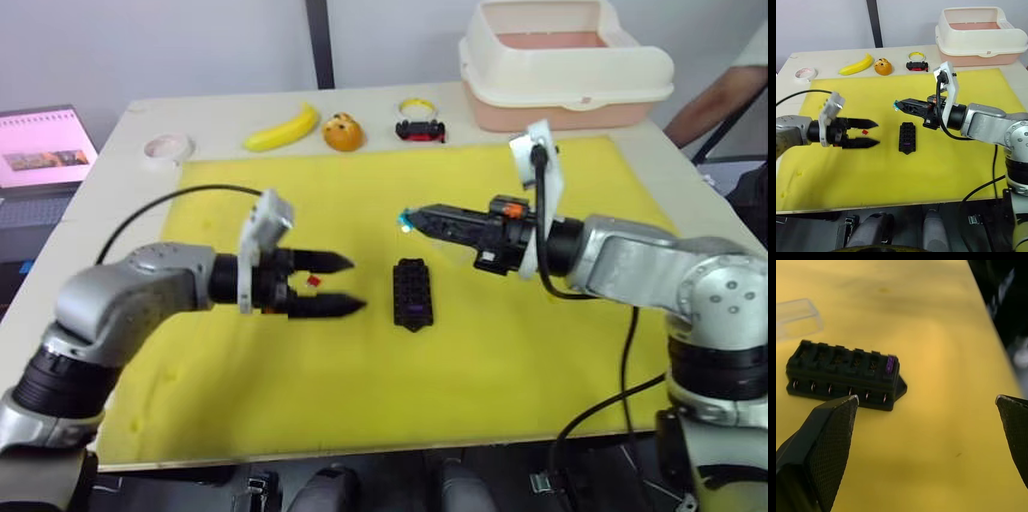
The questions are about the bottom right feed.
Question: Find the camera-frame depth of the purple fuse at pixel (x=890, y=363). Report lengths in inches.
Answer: Depth: 6.7 inches.

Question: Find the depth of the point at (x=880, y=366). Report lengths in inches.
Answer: Depth: 6.8 inches.

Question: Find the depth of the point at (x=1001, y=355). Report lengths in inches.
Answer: Depth: 9.9 inches.

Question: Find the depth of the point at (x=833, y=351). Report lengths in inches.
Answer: Depth: 6.9 inches.

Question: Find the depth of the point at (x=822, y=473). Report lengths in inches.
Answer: Depth: 2.5 inches.

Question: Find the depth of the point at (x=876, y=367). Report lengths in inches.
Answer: Depth: 6.8 inches.

